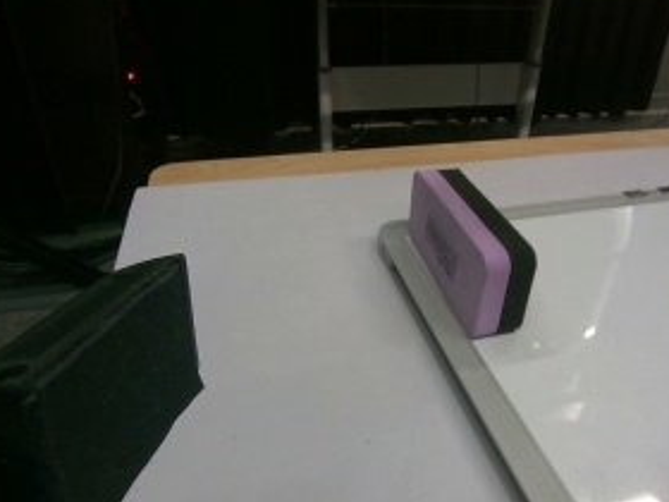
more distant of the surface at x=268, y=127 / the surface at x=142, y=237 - the surface at x=268, y=127
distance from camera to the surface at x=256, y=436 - 22.8 centimetres
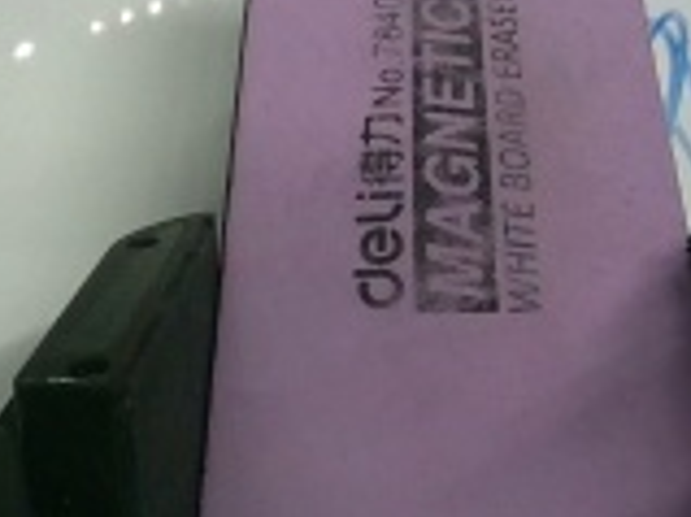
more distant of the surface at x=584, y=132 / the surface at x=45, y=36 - the surface at x=45, y=36
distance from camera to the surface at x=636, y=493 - 8.2 centimetres
